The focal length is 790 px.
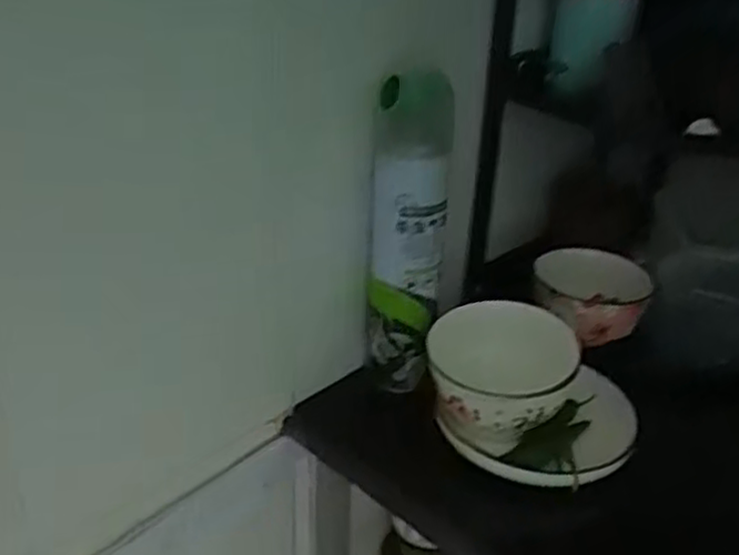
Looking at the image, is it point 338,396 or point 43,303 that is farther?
point 338,396

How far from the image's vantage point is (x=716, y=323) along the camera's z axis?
31.72 inches

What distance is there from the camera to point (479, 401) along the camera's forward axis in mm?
663

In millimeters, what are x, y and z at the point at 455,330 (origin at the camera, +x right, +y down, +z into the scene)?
(77, 47, 712)

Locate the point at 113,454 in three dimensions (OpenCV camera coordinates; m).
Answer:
(-0.194, 0.134, 0.599)

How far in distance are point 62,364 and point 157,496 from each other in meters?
0.17

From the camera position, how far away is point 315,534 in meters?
0.80

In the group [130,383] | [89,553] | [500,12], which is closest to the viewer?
[130,383]

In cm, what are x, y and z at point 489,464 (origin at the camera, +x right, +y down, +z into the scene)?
(10.1, 15.6, 66.1)

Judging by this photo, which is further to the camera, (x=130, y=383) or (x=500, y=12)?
(x=500, y=12)

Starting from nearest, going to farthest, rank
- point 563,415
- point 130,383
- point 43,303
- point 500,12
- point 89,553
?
point 43,303 < point 130,383 < point 89,553 < point 563,415 < point 500,12

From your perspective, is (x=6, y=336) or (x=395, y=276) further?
(x=395, y=276)

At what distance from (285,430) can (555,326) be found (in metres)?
0.27

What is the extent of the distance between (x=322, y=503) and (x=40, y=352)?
1.205ft

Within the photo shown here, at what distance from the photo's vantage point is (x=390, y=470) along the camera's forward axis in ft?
2.52

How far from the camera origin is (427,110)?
26.23 inches

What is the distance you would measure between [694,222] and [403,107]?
1.172ft

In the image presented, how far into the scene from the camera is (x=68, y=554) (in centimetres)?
62.4

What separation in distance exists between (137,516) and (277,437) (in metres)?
0.15

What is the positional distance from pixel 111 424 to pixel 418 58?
44.5 cm

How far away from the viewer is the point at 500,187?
2.928 feet

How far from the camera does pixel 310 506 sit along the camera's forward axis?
775 mm

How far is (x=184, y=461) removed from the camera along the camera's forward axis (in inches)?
25.74
